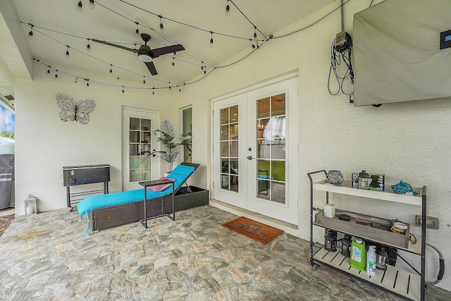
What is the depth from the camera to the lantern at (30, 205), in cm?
347.7
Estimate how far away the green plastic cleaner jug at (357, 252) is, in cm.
175.7
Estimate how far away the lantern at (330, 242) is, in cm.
203.3
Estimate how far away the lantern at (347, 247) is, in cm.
195.0
